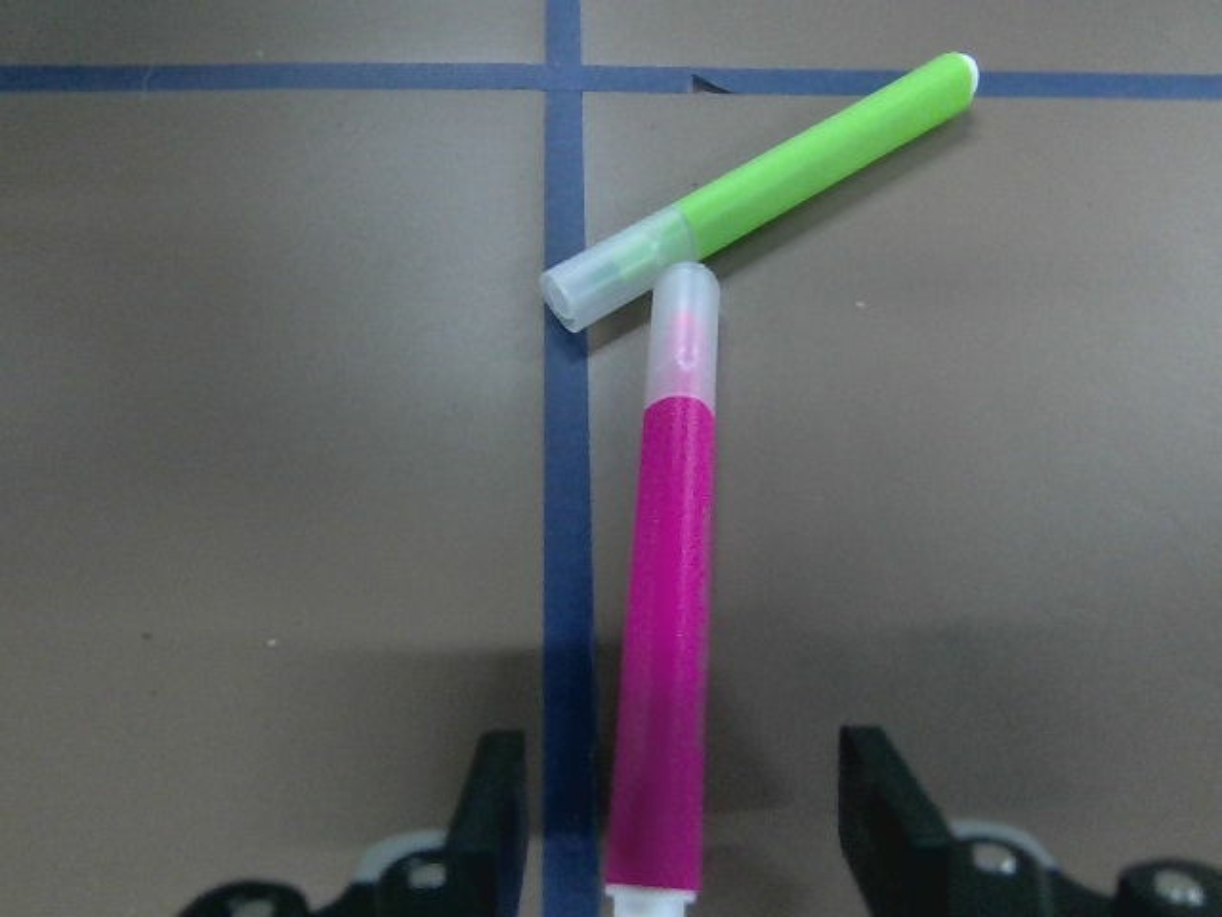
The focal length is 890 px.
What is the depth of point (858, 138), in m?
0.224
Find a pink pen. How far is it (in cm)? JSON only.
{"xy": [655, 841], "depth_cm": 14.9}
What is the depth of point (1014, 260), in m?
0.221
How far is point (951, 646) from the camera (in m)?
0.178
